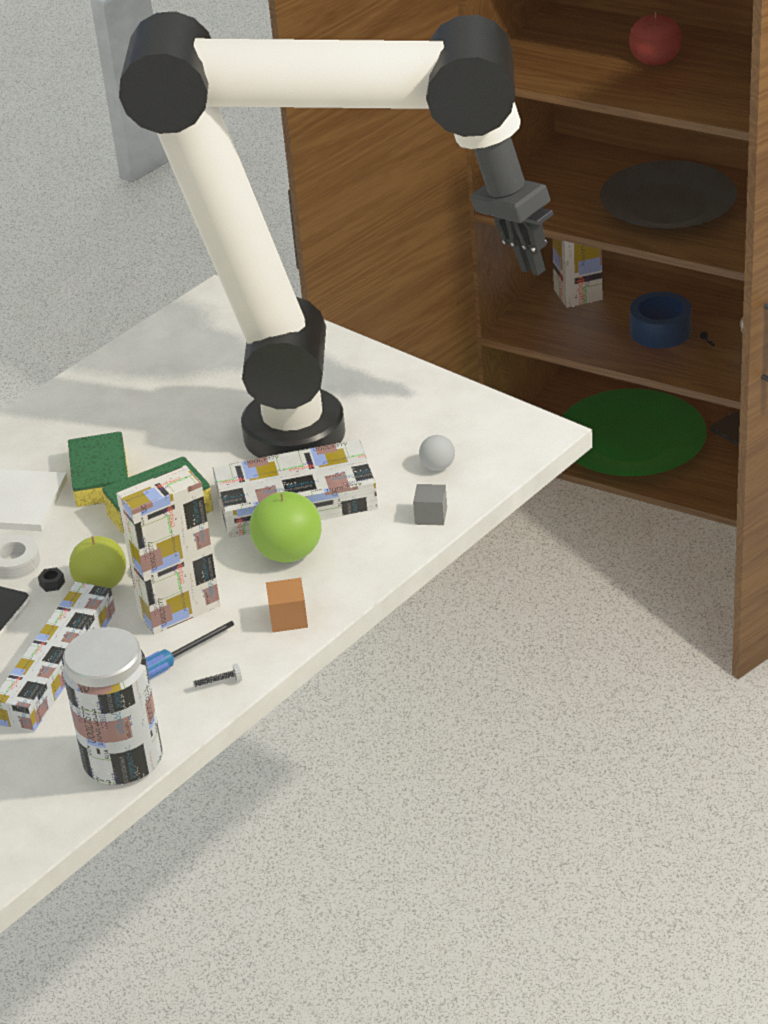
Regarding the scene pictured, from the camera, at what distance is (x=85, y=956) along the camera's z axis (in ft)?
10.141

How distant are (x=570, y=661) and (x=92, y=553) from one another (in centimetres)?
124.2

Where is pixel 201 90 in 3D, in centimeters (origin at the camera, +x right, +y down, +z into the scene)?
(-19.5, -45.0, 235.0)

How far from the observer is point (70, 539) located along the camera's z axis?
256.1 centimetres

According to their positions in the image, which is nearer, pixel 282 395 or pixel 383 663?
pixel 282 395

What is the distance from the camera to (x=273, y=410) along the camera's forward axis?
8.630 ft

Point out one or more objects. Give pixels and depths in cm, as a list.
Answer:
- ball (437, 452): 258.6 cm

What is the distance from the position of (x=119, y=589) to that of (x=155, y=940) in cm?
81.0

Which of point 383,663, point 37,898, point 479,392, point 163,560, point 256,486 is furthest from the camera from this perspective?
point 383,663

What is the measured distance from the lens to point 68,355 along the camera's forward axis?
431.5 centimetres

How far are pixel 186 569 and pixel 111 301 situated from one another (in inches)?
84.81

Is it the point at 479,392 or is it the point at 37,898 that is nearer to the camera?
the point at 37,898

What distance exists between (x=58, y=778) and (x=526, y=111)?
1837 mm

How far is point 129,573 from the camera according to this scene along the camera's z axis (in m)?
2.503

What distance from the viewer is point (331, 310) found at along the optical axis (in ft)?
11.414

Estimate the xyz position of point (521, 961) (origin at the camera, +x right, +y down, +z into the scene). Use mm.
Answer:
(189, 618, 3026)

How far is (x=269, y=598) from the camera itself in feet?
7.835

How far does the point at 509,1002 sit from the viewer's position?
9.750 feet
